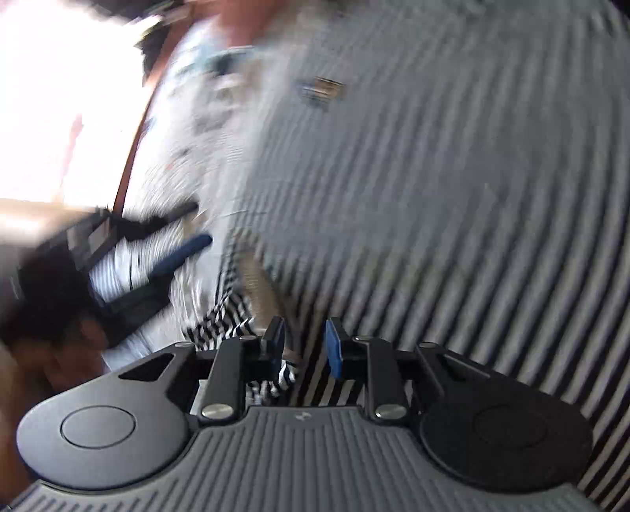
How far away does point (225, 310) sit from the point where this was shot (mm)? 286
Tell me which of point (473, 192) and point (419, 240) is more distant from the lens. point (419, 240)
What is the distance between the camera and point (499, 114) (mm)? 117
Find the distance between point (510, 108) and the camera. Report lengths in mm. 112
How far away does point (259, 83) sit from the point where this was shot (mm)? 294
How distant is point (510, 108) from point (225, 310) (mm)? 289
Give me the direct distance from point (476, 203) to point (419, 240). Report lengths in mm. 38
